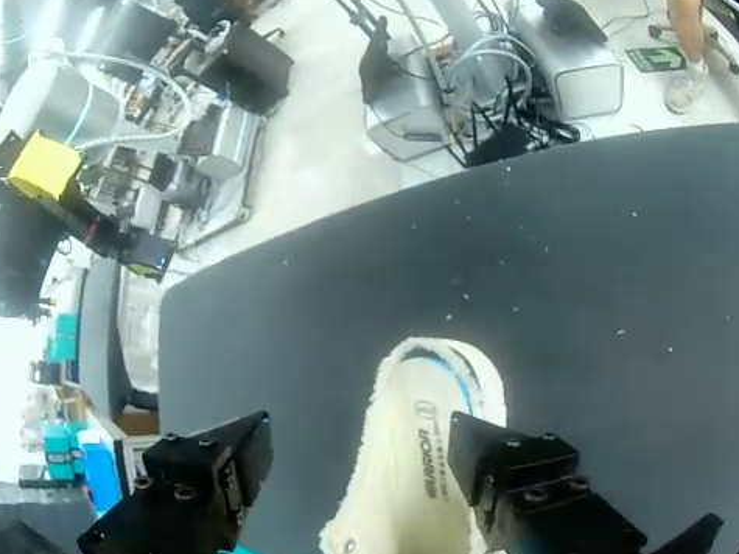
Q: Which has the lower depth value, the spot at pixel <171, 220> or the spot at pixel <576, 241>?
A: For the spot at pixel <171, 220> versus the spot at pixel <576, 241>, closer to the camera is the spot at pixel <576, 241>.
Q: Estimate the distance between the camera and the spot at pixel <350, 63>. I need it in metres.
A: The camera's distance to the spot at pixel <350, 63> comes out to 1.56 m.
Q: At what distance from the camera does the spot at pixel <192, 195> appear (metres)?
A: The depth at the spot at pixel <192, 195> is 1.91 m.
